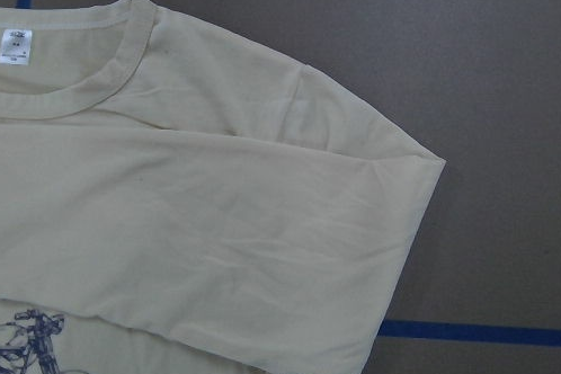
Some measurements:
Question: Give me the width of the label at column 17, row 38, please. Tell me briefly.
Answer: Looks like 0.8in.

